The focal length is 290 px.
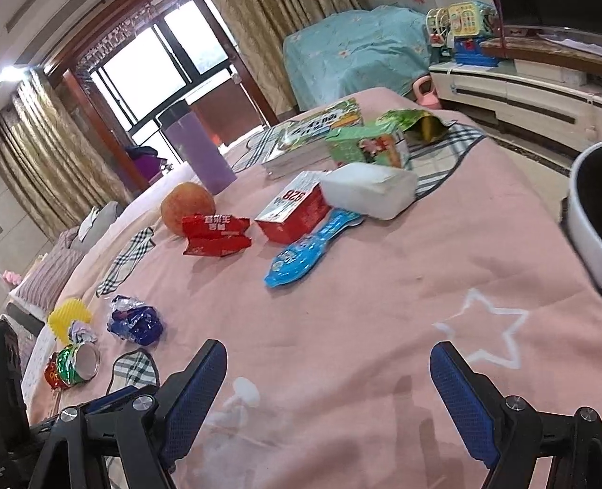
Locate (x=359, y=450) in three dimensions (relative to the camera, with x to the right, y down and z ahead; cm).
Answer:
(2.7, 10.2, 11.6)

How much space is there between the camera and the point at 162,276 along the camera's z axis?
392mm

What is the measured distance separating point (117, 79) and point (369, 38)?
3468 mm

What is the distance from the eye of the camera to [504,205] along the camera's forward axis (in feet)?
0.580

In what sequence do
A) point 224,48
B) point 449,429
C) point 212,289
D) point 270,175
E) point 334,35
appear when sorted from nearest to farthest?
point 449,429, point 212,289, point 270,175, point 334,35, point 224,48

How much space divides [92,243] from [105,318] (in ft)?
7.098

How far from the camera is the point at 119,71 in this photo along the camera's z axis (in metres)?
2.878

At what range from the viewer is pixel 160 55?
116.08 inches

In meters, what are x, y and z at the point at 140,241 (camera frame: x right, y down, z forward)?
(-0.365, -0.011, 0.593)

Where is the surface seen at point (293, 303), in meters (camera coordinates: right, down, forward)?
(-0.006, 0.045, 0.221)

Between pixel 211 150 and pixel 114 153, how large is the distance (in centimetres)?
233.0

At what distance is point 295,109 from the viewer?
228.3 cm

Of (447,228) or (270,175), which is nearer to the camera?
(447,228)

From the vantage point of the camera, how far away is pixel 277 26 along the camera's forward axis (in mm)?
1864

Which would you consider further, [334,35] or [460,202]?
[334,35]

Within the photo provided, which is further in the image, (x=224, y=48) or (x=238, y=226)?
(x=224, y=48)

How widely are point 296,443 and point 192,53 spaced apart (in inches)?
164.77

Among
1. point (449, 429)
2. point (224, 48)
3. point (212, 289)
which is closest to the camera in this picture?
point (449, 429)

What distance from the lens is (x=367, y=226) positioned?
0.244m

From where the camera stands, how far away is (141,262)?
486mm

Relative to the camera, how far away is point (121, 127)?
3.024 m

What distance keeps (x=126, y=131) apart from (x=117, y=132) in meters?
0.235

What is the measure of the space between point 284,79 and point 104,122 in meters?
1.689
